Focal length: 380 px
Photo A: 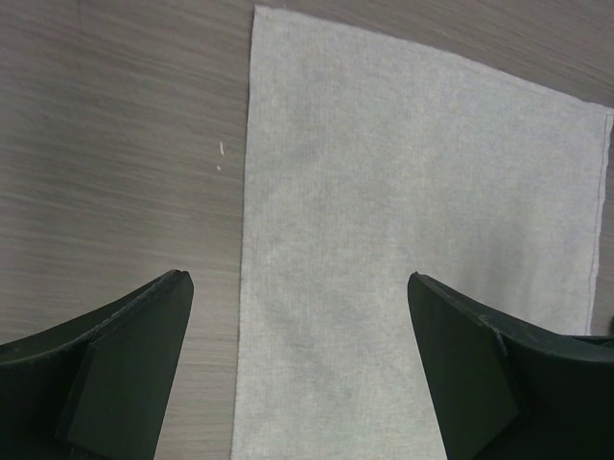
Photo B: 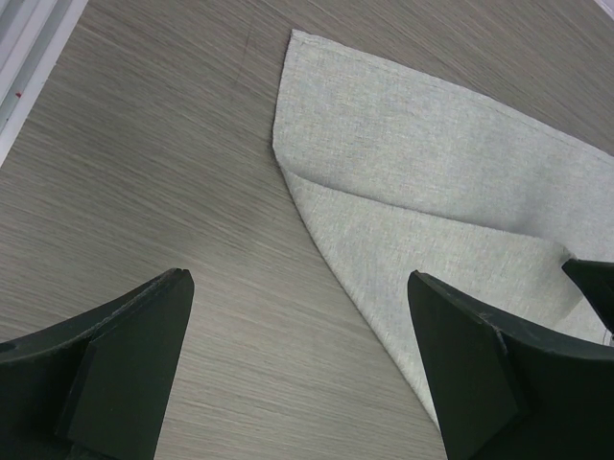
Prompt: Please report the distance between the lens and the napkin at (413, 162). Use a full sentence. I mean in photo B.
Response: The distance between the lens and the napkin at (413, 162) is 38.1 centimetres.

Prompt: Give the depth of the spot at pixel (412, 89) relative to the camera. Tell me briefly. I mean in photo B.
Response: The spot at pixel (412, 89) sits 37.6 centimetres from the camera.

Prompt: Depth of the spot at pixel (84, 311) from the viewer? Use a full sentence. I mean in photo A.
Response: As far as I can tell, the spot at pixel (84, 311) is 30.8 centimetres from the camera.

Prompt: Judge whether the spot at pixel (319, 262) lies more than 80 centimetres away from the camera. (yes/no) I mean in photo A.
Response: No

